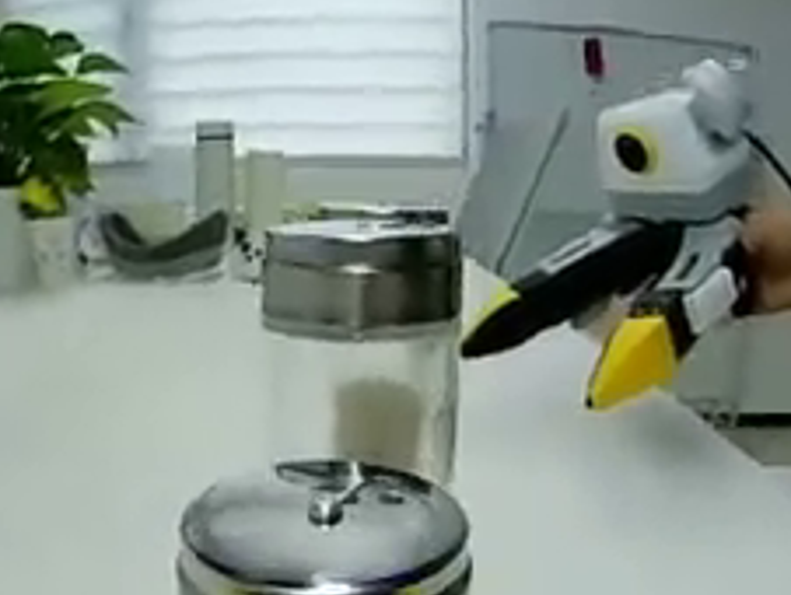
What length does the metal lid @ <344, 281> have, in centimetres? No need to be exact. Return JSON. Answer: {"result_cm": 5}
